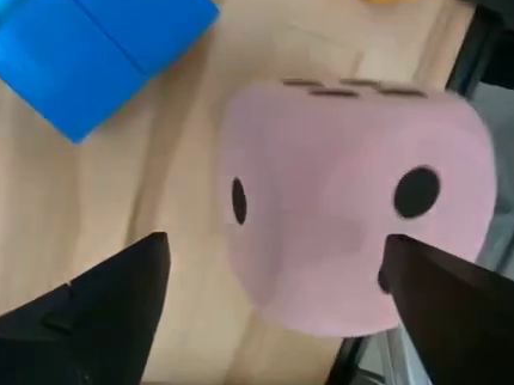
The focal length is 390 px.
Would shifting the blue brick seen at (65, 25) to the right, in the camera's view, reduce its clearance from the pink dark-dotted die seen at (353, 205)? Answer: yes
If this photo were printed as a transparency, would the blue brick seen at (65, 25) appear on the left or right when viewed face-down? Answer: right
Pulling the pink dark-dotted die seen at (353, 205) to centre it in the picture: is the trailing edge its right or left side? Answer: right
